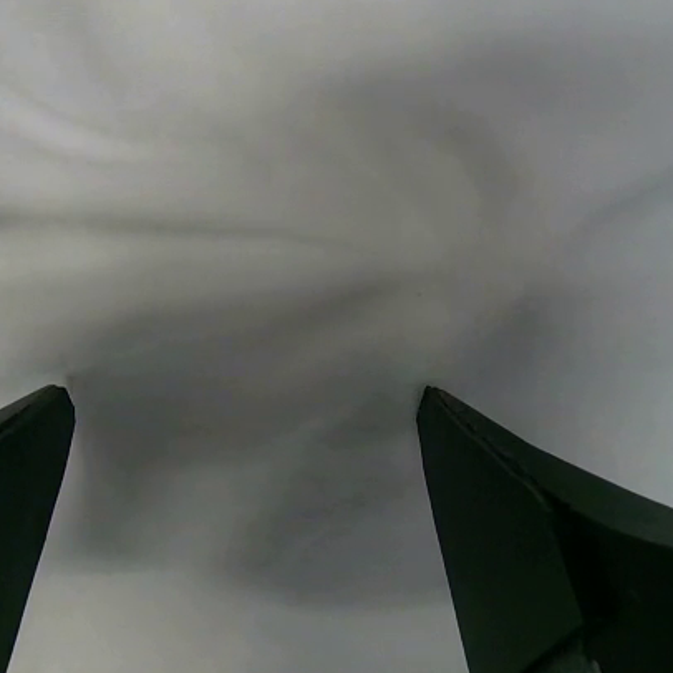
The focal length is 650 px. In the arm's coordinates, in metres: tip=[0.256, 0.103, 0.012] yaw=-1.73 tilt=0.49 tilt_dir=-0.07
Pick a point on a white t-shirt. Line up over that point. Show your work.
White t-shirt: at (251, 183)
Where the gripper would land: (245, 402)
Error right in the image ≈ 0.002 m
Error up in the image ≈ 0.051 m
Image right, in the arm's axes = (cos(yaw), sin(yaw)) = (cos(-1.73), sin(-1.73)) = (-0.159, -0.987)
Image up, in the arm's axes = (-sin(yaw), cos(yaw)) = (0.987, -0.159)
Move = error right * image right + error up * image up = 0.002 * (-0.159, -0.987) + 0.051 * (0.987, -0.159) = (0.050, -0.010) m
New position = tip + move = (0.256, 0.103) + (0.050, -0.010) = (0.306, 0.093) m
Distance to move = sqrt(0.050^2 + (-0.010)^2) = 0.051 m
Lined up before the move (within 0.02 m)? 0.051 >= 0.02, so no
